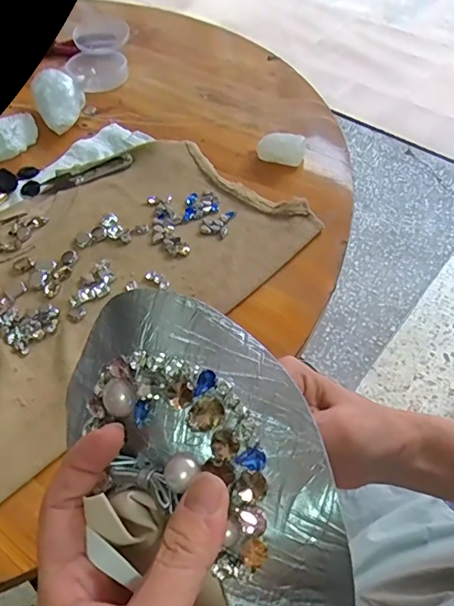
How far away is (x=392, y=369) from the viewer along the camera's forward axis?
1.218 metres

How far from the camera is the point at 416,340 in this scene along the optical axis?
1.267 meters

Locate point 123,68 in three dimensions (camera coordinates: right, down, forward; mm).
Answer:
(-144, -327, 667)

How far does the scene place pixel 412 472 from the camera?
276 mm

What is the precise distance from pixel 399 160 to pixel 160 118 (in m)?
1.309

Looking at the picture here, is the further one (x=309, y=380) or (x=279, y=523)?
(x=309, y=380)

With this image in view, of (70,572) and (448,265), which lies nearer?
(70,572)

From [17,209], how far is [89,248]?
0.341 ft

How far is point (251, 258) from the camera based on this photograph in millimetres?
457

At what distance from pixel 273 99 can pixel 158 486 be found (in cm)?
56.3

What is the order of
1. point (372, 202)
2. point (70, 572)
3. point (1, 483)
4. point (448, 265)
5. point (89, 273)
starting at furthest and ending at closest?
point (372, 202) → point (448, 265) → point (89, 273) → point (1, 483) → point (70, 572)

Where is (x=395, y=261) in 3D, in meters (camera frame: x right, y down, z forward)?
(0.505, -0.125, 1.435)

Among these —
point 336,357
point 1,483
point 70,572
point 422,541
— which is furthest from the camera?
point 336,357

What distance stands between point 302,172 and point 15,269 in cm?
31.8

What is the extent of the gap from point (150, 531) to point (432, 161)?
1.758m

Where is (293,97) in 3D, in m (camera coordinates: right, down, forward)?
(0.087, -0.270, 0.629)

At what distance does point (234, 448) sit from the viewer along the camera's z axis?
19.2 centimetres

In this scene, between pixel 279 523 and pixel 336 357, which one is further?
pixel 336 357

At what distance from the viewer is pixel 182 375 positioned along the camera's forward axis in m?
0.201

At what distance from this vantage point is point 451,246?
1.470 meters

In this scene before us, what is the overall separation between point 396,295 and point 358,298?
110 millimetres

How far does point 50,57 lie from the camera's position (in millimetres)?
711

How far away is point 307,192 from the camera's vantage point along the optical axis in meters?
0.519
